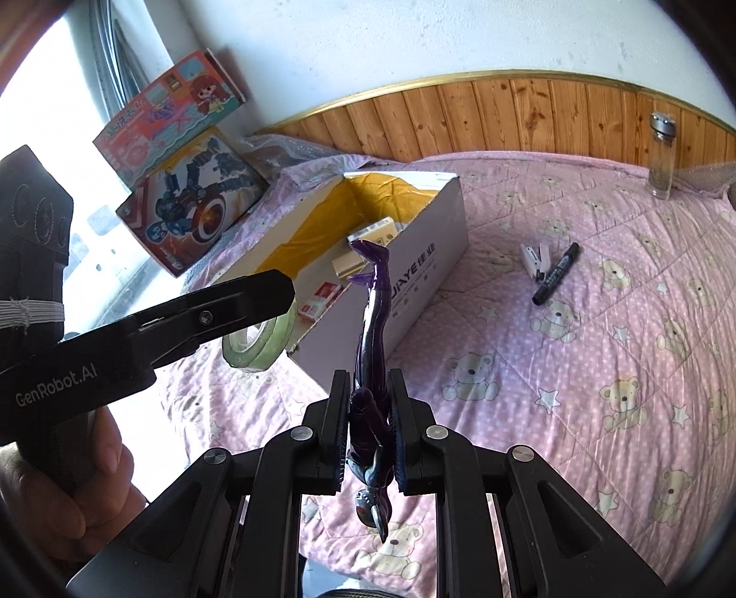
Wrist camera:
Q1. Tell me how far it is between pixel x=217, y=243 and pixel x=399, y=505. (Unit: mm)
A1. 818 millimetres

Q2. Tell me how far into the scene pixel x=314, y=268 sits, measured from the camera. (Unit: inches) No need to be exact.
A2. 19 inches

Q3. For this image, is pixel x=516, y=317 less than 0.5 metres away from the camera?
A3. yep

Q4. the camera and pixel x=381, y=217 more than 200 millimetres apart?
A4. yep

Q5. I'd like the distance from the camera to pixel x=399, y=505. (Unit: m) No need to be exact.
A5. 0.21 metres

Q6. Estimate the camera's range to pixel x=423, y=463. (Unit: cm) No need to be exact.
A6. 7 centimetres

